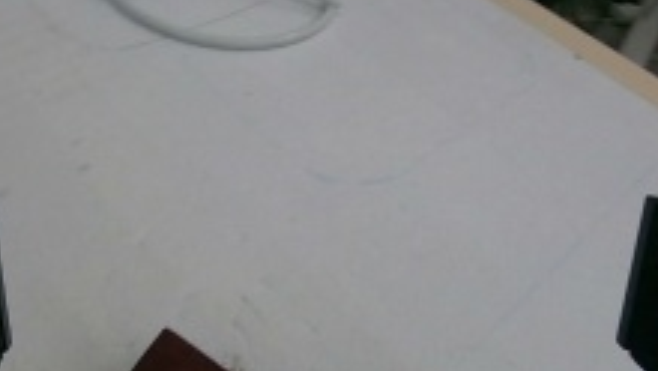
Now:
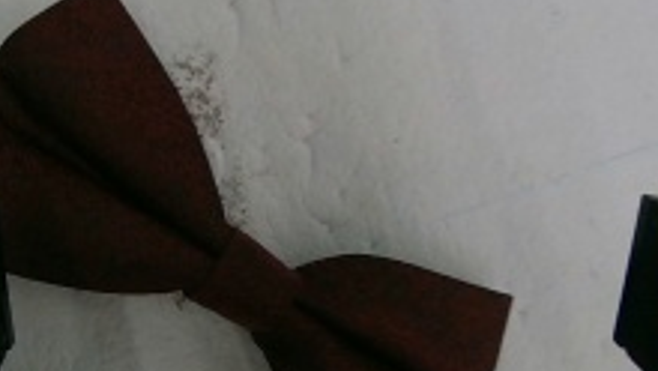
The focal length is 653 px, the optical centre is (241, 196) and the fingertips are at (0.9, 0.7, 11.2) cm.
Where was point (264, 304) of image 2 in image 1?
out of view
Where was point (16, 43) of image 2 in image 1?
out of view
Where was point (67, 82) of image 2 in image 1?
out of view
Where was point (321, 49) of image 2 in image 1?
[297, 328]
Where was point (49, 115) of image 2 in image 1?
out of view
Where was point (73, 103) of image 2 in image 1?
out of view
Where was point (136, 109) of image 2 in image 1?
out of view
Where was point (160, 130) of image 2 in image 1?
out of view
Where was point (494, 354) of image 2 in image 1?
out of view
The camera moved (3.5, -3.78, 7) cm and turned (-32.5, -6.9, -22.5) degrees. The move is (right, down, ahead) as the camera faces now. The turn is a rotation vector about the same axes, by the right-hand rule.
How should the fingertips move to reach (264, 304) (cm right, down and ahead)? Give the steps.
Same point in image 1: out of view, so can't triangulate
Depth ~ 12.5 cm
Right of the camera = (x - centre x) * depth / focal length = (264 - 241) * 12.5 / 653 = 0.4 cm
Down from the camera = (y - centre y) * depth / focal length = (304 - 196) * 12.5 / 653 = 2.1 cm
From the fingertips = (right, down, depth) - fingertips = (0.4, 2.1, 12.5) - (0.9, 0.7, 11.2) = (-0.5, 1.4, 1.3) cm
If I closed now, would that point be between the fingertips? maybe
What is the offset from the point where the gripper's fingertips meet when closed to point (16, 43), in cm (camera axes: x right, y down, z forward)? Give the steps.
Same point in image 1: out of view, so can't triangulate
Depth ~ 11.9 cm
Right of the camera = (x - centre x) * depth / focal length = (16 - 241) * 11.9 / 653 = -4.1 cm
Down from the camera = (y - centre y) * depth / focal length = (43 - 196) * 11.9 / 653 = -2.8 cm
From the fingertips = (right, down, depth) - fingertips = (-4.1, -2.8, 11.9) - (0.9, 0.7, 11.2) = (-5.0, -3.5, 0.7) cm
If I closed now, would that point be between the fingertips? no
